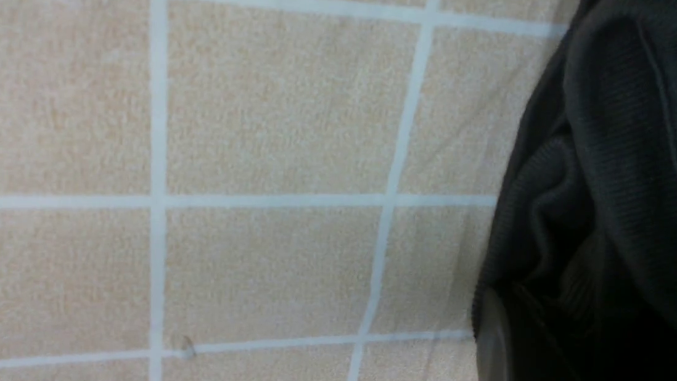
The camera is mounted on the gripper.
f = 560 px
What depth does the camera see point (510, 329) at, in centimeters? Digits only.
10
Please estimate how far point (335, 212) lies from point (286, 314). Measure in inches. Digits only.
1
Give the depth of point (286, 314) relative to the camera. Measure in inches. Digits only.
5
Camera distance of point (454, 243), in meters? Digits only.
0.14
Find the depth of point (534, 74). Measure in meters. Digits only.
0.12
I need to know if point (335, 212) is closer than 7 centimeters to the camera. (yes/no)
No.
